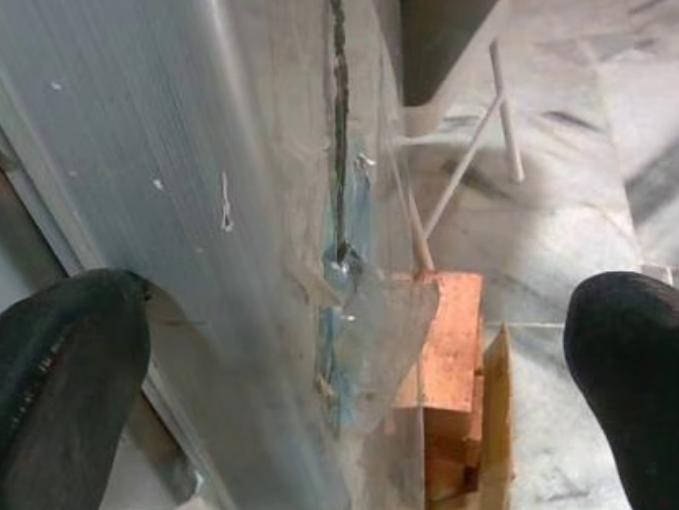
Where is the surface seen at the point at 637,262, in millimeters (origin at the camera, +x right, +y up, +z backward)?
(478, -12, -1092)

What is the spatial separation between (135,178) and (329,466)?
89 millimetres

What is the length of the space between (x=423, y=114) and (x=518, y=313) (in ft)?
1.267

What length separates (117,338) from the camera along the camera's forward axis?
83mm

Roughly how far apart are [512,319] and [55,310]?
101.0cm

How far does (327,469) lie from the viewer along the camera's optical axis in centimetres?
14.9

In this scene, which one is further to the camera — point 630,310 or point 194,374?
point 194,374

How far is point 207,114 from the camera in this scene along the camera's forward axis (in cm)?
7.7

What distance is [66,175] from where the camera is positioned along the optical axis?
8.6 cm

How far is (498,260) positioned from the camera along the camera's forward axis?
1119mm

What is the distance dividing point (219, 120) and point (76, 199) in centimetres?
2.5

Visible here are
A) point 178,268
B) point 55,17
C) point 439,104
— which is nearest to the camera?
point 55,17

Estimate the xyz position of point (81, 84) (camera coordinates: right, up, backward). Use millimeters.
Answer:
(-29, 19, -76)

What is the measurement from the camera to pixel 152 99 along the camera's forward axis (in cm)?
7.6

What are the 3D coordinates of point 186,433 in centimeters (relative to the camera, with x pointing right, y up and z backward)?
(-3.0, -3.5, -13.1)

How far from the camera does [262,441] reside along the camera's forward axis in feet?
0.423

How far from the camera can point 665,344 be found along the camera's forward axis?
3.10 inches

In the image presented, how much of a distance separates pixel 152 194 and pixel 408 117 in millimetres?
748

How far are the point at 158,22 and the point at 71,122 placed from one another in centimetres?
1.8

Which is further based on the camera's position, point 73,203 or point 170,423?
point 170,423

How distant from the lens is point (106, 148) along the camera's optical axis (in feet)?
0.269

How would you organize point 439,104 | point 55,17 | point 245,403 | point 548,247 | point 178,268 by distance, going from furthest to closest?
point 548,247 → point 439,104 → point 245,403 → point 178,268 → point 55,17

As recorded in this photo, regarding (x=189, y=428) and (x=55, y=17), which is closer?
(x=55, y=17)
